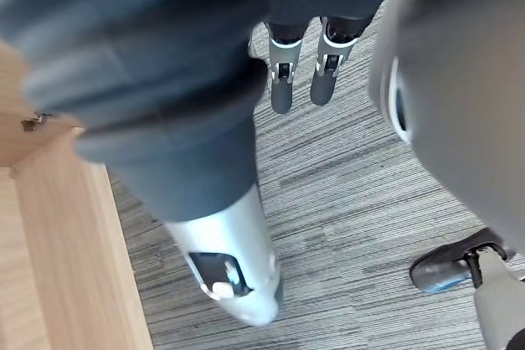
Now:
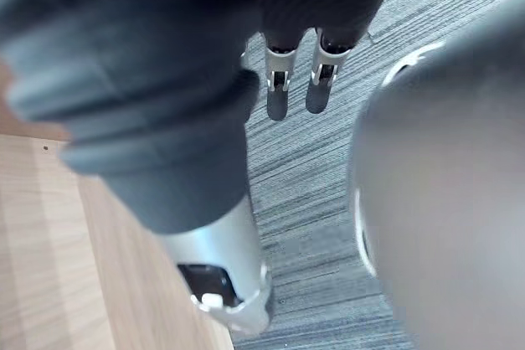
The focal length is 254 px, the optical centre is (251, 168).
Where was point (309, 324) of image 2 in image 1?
[217, 345]
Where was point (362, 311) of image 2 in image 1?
[259, 335]
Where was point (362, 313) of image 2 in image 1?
[258, 337]
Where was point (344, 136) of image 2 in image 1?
hidden
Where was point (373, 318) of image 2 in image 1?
[267, 341]
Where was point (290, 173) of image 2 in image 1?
hidden
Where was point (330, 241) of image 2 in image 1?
hidden
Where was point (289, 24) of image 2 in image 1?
on the gripper
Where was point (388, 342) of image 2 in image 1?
out of view
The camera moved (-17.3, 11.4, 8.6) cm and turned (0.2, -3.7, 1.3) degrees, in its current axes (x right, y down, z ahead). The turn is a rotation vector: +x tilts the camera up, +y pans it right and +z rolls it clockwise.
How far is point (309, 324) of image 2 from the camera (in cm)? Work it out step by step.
Same point in image 1: (217, 345)
Lens distortion: small
With the camera's turn undone = (217, 345) rotated by (-0.2, 3.7, -1.3) degrees = (238, 346)
Parallax in x = 238 - 309 = -71 px
Pixels from centre = 238 - 251 = -13 px
Depth = (focal length * move right - pixels from centre * move ahead) / parallax = (254 * (-17.3) - (-13) * 8.6) / (-71) = (-4394.2 - (-111.8)) / (-71) = -4282.4 / (-71) = 60.3 cm
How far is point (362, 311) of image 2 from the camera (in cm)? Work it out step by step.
Same point in image 1: (259, 335)
Lens distortion: small
With the camera's turn undone = (259, 335) rotated by (-0.2, 3.7, -1.3) degrees = (279, 337)
Parallax in x = 279 - 362 = -83 px
Pixels from centre = 279 - 251 = 28 px
Depth = (focal length * move right - pixels from centre * move ahead) / parallax = (254 * (-17.3) - 28 * 8.6) / (-83) = (-4394.2 - 240.8) / (-83) = -4635 / (-83) = 55.8 cm
